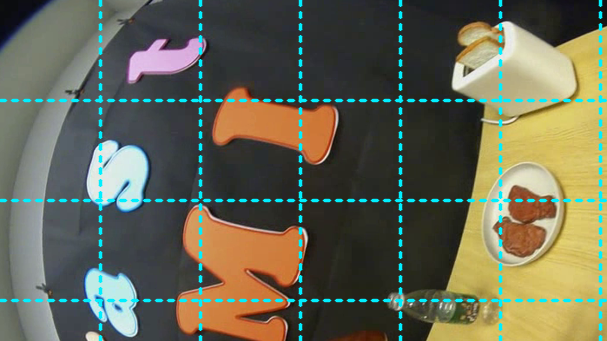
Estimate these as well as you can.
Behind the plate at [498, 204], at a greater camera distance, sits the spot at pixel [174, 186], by 169 mm.
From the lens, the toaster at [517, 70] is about 302 mm away.
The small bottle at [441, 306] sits 336 mm from the camera.
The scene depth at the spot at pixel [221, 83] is 653 mm.
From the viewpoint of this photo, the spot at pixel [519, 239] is 351 mm away.
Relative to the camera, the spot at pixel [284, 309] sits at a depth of 562 mm.
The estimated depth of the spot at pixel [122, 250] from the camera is 596 mm.
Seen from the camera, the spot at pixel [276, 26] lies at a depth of 673 mm.
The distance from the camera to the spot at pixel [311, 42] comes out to 662 mm.
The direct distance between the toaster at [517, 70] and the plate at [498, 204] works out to 301 mm.
